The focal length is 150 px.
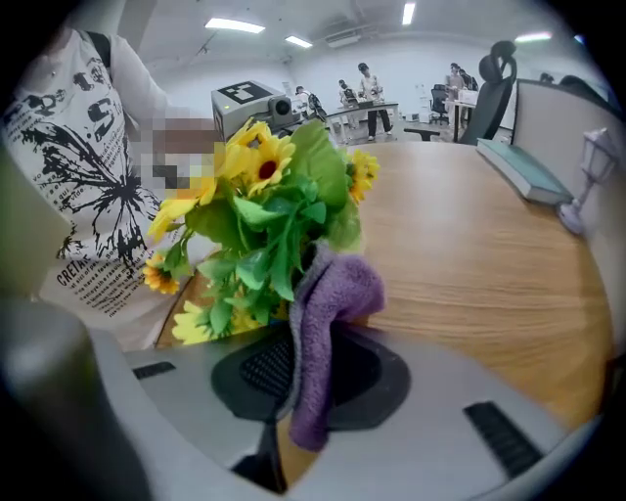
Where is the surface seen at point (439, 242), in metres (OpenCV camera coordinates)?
(0.154, -0.007, 0.145)

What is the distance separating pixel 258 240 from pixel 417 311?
149 millimetres

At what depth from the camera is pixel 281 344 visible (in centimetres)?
7.8

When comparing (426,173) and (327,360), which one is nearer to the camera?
(327,360)

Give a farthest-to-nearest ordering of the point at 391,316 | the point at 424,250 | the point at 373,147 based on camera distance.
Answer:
the point at 373,147
the point at 424,250
the point at 391,316

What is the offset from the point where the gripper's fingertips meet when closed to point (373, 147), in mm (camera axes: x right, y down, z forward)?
(194, -362, 274)

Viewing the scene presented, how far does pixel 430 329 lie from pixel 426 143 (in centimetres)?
49.7

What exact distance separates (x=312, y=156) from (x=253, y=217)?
60 mm

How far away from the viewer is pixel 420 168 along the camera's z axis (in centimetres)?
24.4

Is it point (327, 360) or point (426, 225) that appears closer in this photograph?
point (327, 360)

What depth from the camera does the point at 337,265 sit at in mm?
100

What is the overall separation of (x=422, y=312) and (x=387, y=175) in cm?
26.0

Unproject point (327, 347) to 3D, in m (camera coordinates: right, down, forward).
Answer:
(0.010, 0.067, 0.087)

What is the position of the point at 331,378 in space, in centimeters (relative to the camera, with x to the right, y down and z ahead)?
(1.4, 9.3, 8.4)

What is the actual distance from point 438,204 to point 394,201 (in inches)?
2.71

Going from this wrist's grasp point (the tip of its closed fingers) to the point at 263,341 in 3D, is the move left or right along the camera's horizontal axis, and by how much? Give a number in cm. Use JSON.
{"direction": "left", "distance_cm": 2.0}

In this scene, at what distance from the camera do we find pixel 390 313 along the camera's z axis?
123mm

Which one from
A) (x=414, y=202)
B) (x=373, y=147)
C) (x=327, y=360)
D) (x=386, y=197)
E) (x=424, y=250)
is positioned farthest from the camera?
(x=373, y=147)

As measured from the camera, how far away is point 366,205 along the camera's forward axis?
8.85 inches

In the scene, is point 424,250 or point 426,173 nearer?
point 424,250

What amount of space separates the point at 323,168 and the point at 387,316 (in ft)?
0.452

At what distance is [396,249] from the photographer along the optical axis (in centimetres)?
16.2

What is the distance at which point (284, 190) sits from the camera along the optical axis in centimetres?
8.7

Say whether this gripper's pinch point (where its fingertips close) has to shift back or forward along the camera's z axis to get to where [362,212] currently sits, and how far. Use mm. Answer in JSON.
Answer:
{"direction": "forward", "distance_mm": 112}

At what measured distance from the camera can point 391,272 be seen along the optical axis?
0.481 ft

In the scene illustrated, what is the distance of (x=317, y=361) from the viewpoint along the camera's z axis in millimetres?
84

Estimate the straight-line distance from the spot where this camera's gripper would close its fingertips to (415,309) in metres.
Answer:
0.104
